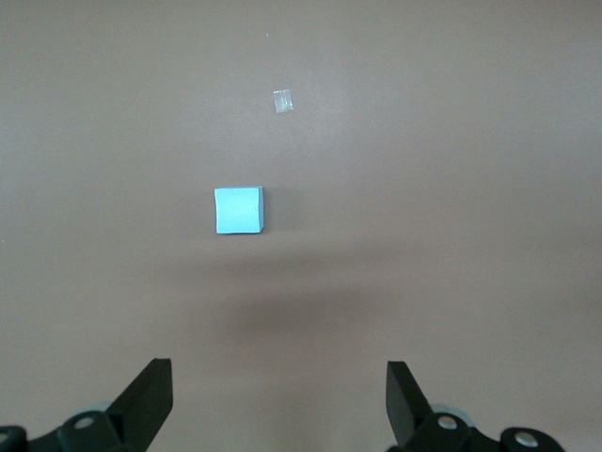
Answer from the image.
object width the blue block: 6.3 cm
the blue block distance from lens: 49.7 cm
